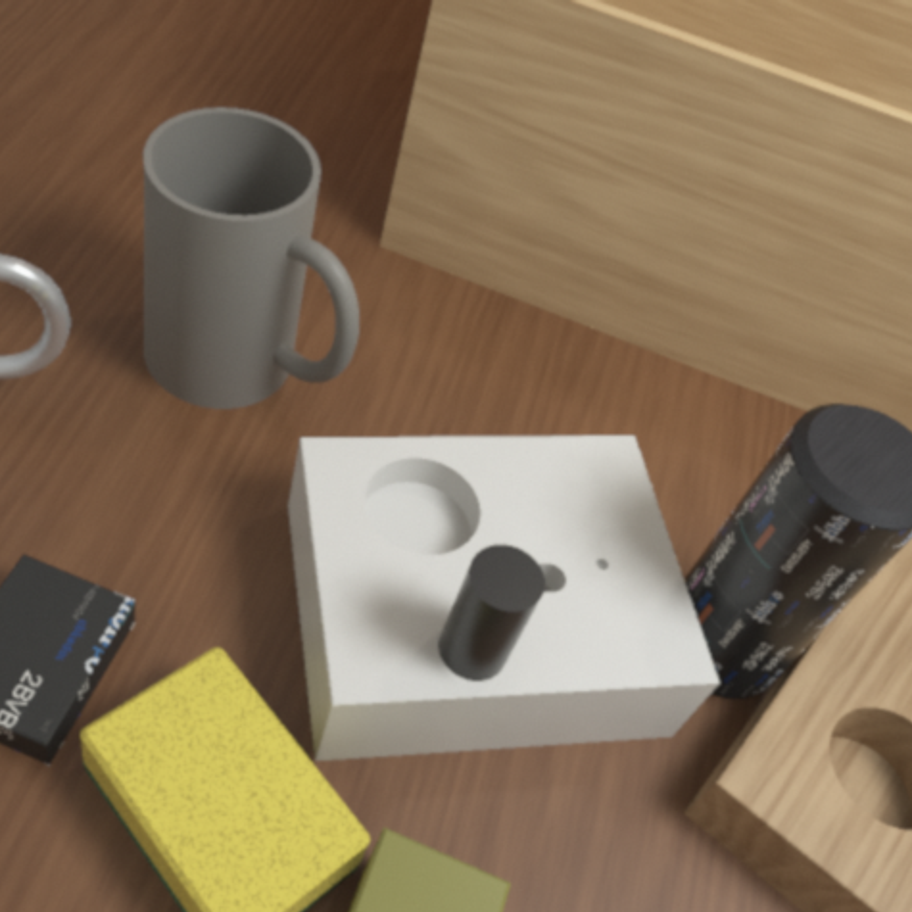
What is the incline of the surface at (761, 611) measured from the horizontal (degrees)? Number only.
90
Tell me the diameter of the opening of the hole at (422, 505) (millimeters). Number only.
47
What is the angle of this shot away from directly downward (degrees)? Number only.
40
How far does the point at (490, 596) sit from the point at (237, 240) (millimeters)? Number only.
175
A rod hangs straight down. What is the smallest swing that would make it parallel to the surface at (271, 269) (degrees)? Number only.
0
